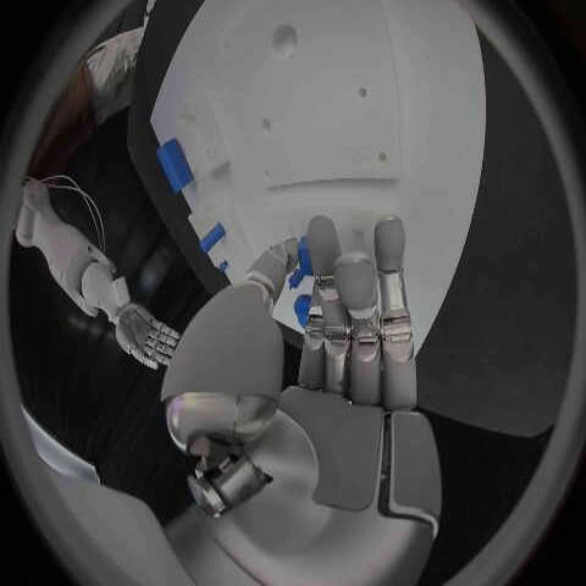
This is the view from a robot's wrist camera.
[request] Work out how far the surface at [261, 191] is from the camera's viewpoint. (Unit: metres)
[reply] 0.150 m
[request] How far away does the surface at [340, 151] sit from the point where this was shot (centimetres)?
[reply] 8.7 cm
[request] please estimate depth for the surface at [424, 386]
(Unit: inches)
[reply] 8.2 in
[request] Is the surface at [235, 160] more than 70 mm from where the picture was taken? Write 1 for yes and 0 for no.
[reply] 1
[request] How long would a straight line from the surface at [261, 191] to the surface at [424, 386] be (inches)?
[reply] 12.7 in
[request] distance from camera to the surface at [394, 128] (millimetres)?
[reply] 62 mm
